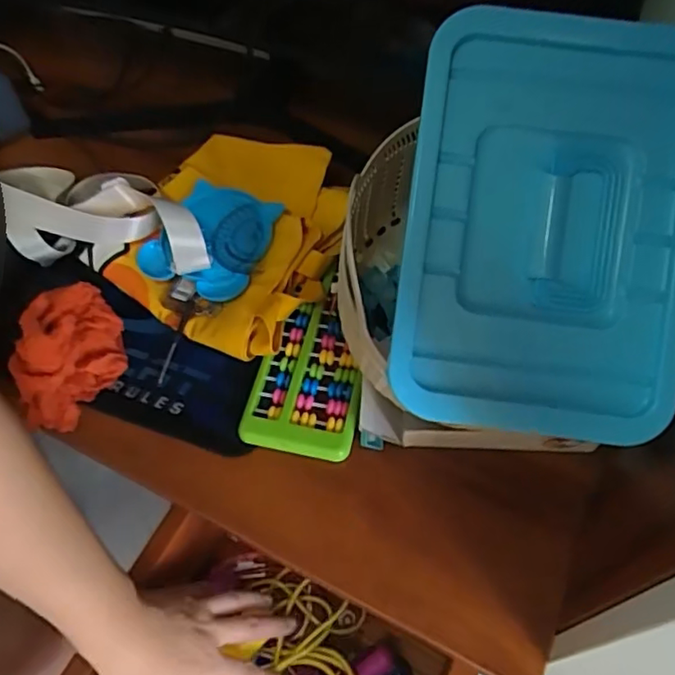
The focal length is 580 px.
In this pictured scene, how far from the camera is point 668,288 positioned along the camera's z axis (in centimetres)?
29.7

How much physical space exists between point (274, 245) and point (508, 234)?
279mm

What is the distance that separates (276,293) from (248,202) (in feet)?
0.413

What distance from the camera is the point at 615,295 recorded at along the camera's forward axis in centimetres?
30.4

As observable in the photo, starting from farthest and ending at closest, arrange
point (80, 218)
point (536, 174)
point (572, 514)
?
point (80, 218) → point (572, 514) → point (536, 174)

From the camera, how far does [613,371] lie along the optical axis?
0.302m

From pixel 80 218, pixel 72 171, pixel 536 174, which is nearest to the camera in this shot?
pixel 536 174

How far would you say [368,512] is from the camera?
0.442 meters

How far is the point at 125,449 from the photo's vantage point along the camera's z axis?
19.07 inches

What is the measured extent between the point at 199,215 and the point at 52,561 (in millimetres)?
340

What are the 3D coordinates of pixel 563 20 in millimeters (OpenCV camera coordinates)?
(119, -166, 289)

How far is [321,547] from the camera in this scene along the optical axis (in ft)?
1.411

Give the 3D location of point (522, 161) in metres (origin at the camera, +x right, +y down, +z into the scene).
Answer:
(0.098, -0.094, 0.298)

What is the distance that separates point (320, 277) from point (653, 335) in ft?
0.995

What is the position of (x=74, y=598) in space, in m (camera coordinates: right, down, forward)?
(-0.164, 0.162, 0.374)

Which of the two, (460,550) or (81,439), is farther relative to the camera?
(81,439)

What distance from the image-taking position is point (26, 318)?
491mm

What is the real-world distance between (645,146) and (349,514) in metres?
0.317

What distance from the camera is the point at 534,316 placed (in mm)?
307

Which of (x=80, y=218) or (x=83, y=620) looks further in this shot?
(x=80, y=218)

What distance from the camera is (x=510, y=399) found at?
11.97 inches

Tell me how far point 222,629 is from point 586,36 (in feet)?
1.583

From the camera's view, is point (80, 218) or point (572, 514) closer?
point (572, 514)
